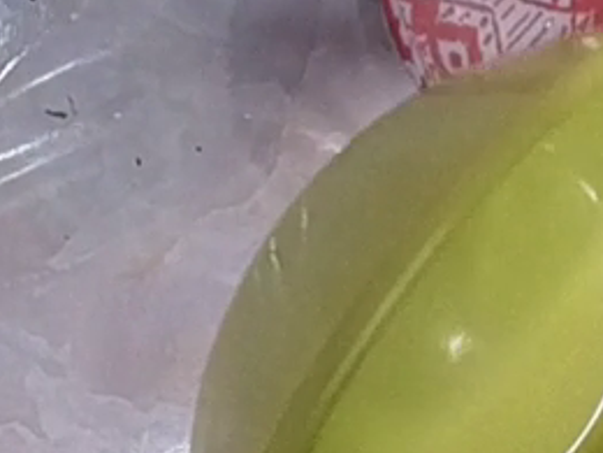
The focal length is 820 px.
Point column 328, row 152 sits 22.6cm from the camera.
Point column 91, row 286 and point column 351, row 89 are 8.9cm apart.
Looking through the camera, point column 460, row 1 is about 21.5cm away.
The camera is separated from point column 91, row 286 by 21.9cm.
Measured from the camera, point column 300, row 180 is 22.6cm away.
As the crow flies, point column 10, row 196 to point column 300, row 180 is 7.9cm.
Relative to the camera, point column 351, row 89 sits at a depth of 22.4cm.
